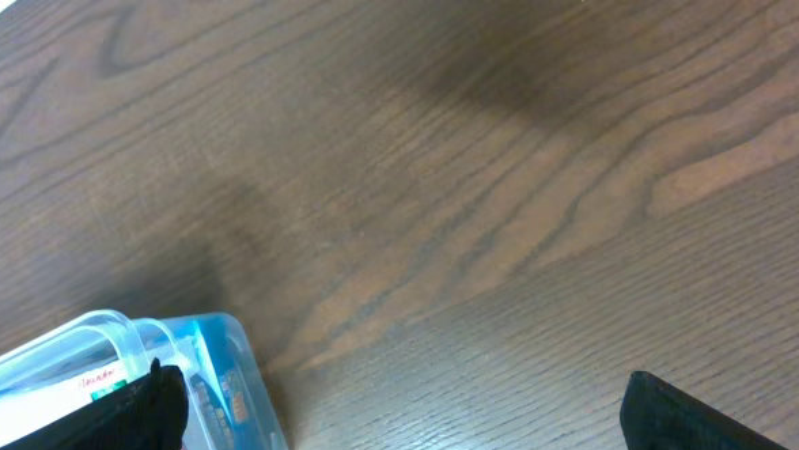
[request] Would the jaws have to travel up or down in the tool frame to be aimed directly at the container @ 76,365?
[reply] Down
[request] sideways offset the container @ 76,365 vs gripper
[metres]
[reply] Left: 0.166 metres
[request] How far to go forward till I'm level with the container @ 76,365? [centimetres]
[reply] Approx. 10.2 centimetres
